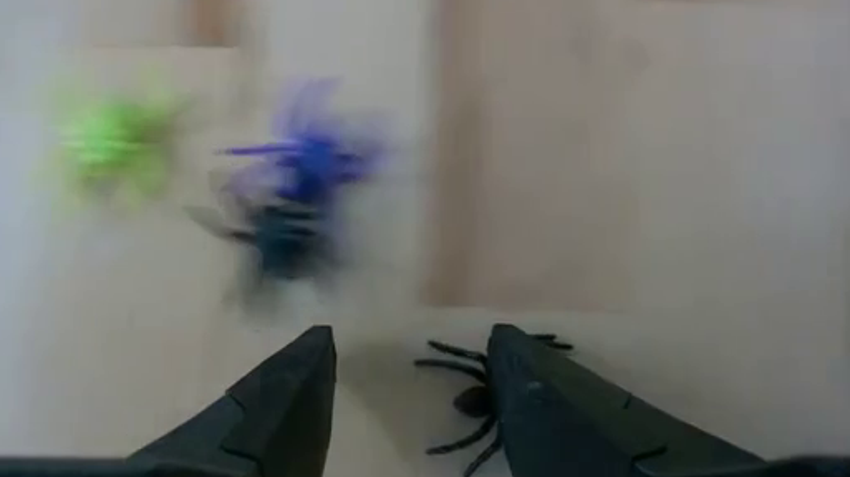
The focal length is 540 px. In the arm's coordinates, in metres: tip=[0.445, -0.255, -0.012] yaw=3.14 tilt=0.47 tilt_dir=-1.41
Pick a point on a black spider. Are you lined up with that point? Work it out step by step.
Black spider: pixel (474, 404)
Where the gripper would land: (419, 354)
Offset right in the picture ≈ 0.010 m
Offset up in the picture ≈ -0.009 m
Picture right, in the arm's axes = (cos(yaw), sin(yaw)) = (cos(3.14), sin(3.14)) = (-1.000, 0.002)
Picture up, in the arm's axes = (-sin(yaw), cos(yaw)) = (-0.002, -1.000)
Move = offset right * picture right + offset up * picture up = 0.010 * (-1.000, 0.002) + (-0.009) * (-0.002, -1.000) = (-0.010, 0.009) m
Target = tip + move = (0.445, -0.255) + (-0.010, 0.009) = (0.435, -0.246) m
Length of the move = sqrt((-0.010)^2 + 0.009^2) = 0.013 m
Lined up (within 0.02 m)? 0.013 < 0.02, so yes
